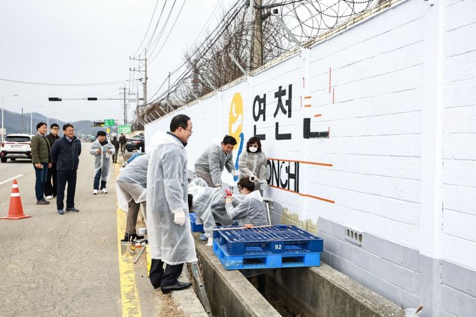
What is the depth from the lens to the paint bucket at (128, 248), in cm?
640.2
